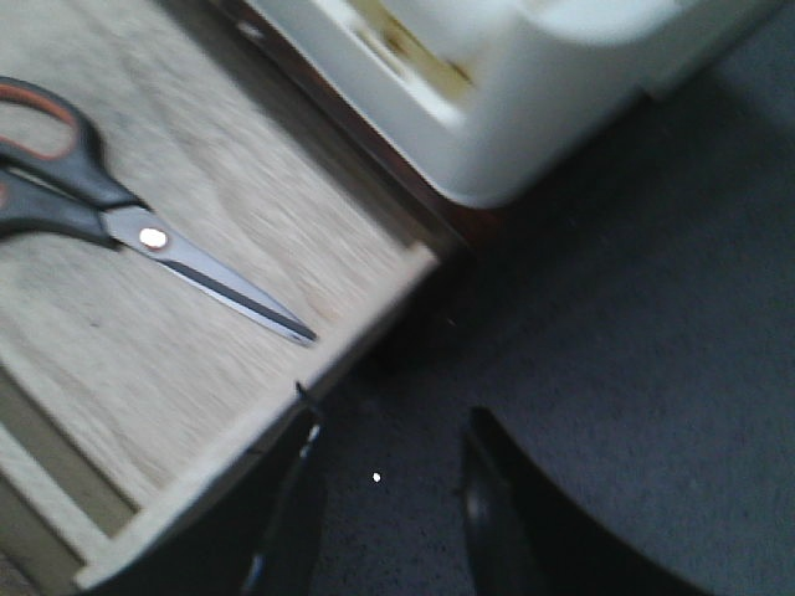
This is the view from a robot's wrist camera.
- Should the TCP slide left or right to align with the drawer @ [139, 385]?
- left
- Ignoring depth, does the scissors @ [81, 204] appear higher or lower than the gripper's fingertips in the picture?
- higher
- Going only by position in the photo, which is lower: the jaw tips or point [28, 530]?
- point [28, 530]
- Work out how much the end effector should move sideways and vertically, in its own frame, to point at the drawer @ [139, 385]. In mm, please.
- left by 100 mm; down by 47 mm
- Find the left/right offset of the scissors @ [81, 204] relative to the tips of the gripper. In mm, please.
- left by 129 mm
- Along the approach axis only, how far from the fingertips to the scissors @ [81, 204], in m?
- 0.149 m
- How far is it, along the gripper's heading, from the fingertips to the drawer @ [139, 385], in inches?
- 4.3 in
